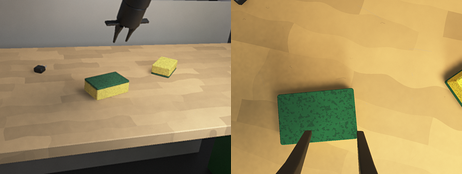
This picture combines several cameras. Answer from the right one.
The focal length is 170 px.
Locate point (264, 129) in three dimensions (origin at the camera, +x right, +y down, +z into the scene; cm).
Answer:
(-12.8, 6.7, 26.2)

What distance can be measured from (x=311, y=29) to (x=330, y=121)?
5.81 inches

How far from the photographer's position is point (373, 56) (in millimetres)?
264

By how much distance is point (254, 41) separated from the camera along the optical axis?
26.9cm

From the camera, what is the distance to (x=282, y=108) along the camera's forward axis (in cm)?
22.6

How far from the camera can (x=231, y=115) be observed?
26.4 cm

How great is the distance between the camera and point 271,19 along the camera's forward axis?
270 millimetres

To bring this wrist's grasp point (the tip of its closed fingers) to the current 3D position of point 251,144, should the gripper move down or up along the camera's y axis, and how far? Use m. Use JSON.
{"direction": "down", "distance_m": 0.056}

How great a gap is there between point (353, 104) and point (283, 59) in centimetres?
13.4

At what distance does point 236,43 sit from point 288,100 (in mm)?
138

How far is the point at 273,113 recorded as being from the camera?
26.3 cm

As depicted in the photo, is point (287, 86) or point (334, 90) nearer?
point (334, 90)

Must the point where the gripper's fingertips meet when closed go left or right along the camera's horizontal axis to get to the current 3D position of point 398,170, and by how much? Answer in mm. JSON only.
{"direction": "right", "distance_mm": 88}

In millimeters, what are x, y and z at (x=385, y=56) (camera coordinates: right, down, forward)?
(61, -48, 264)

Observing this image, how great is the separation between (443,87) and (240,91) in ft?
1.040

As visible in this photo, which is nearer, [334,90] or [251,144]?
[334,90]

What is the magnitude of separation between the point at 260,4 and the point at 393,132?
0.292 m

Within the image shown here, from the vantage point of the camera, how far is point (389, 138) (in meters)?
0.258

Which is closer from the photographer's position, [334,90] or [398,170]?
[334,90]

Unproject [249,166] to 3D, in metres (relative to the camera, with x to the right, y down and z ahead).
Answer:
(-0.150, 0.122, 0.260)

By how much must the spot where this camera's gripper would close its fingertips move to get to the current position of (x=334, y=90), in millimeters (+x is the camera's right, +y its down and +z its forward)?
(-7, -28, 104)

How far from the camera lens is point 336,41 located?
10.49 inches

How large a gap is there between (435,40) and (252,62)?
290 millimetres

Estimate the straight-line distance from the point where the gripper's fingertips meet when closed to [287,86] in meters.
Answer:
0.169

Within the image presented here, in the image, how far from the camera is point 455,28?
10.38 inches
